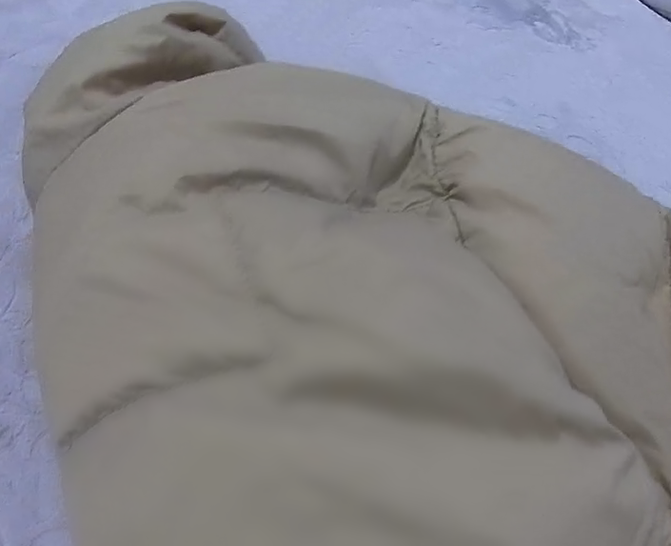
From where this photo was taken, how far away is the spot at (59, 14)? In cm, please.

33.7

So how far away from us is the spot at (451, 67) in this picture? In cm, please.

39.1

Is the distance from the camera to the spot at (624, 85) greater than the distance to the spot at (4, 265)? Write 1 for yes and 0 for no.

1

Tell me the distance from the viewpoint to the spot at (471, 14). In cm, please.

44.3

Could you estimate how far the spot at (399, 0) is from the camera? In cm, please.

42.2

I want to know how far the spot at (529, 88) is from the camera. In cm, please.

40.8

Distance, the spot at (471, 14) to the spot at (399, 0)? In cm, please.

6.3

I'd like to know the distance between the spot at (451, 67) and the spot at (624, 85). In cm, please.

18.4

